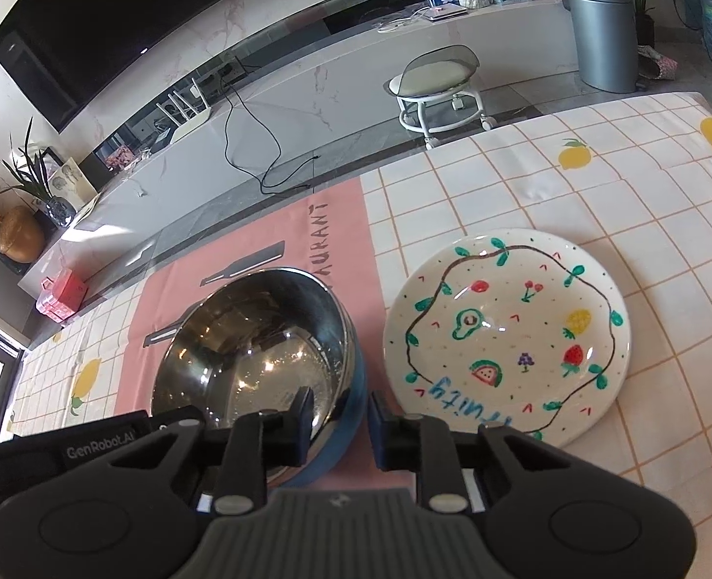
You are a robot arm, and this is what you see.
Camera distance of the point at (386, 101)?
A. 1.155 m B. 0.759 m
A. 1.155 m

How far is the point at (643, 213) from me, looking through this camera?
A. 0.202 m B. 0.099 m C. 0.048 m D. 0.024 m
A. 0.202 m

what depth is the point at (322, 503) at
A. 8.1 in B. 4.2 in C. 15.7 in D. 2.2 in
D. 2.2 in

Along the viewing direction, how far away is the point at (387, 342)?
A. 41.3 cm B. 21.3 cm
B. 21.3 cm

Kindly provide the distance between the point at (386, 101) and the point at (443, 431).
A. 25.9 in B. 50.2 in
B. 50.2 in

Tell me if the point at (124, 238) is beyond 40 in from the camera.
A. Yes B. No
A. Yes

